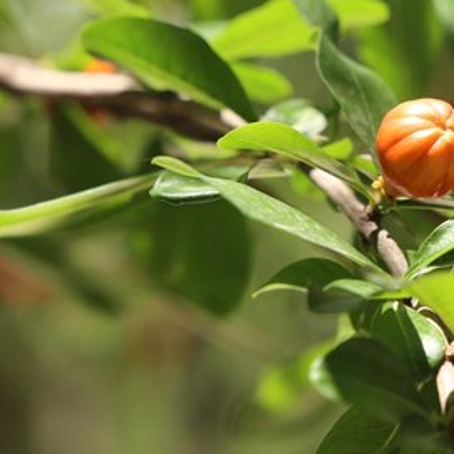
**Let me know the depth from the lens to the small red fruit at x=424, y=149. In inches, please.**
10.6

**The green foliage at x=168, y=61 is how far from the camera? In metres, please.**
0.309

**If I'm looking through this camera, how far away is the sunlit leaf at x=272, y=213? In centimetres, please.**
24.5

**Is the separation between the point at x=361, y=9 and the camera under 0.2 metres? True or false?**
False

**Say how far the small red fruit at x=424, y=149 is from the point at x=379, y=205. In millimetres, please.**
15

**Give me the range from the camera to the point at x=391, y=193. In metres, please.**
0.277

